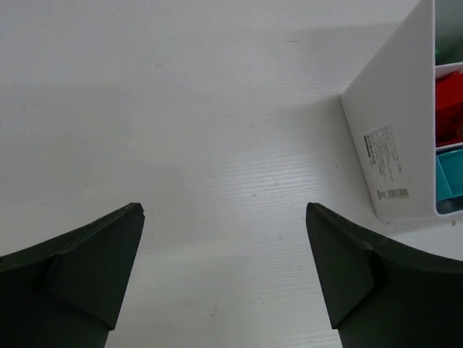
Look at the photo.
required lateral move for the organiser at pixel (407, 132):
right
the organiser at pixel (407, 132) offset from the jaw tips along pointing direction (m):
0.081
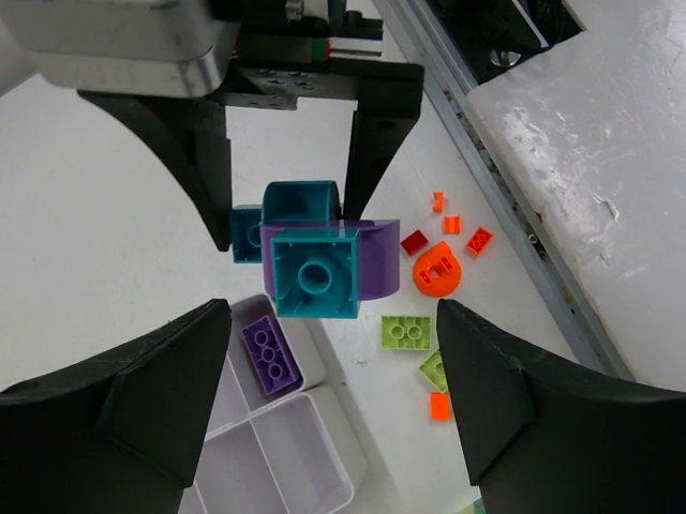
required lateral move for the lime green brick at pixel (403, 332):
right
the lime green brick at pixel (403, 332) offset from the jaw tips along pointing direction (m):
0.114
